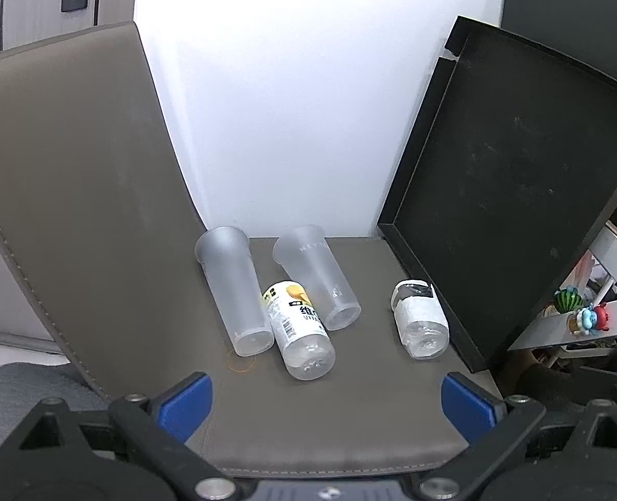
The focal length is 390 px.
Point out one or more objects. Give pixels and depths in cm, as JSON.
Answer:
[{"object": "white label", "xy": [418, 314], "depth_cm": 48.2}, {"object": "frosted translucent plastic cup", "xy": [233, 292], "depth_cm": 49.6}, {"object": "tilted black tray", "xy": [523, 190], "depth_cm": 44.0}, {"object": "grey leather mat", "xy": [358, 406], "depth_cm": 42.5}, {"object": "yellow label", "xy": [299, 328], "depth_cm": 44.5}]

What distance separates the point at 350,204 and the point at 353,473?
477 mm

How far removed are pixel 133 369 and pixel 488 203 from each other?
489 mm

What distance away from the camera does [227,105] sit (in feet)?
1.890

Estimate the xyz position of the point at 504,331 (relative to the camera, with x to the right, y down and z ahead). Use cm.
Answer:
(26.2, 10.5, 45.6)

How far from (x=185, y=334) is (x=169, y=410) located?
1.230 feet

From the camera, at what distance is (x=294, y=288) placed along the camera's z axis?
0.506 metres

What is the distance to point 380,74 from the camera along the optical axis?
0.563m

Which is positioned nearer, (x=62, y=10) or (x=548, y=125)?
(x=548, y=125)

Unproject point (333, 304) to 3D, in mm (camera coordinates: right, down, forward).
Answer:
(33, 71, 507)

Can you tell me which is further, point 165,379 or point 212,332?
point 212,332

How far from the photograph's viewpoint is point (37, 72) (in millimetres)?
230

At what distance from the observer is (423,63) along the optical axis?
0.552m

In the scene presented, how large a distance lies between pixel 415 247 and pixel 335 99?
289mm

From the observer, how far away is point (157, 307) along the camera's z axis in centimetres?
40.4

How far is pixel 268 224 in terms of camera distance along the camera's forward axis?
0.718 meters

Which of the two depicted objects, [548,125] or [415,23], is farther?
[415,23]

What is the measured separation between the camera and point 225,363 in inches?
18.04
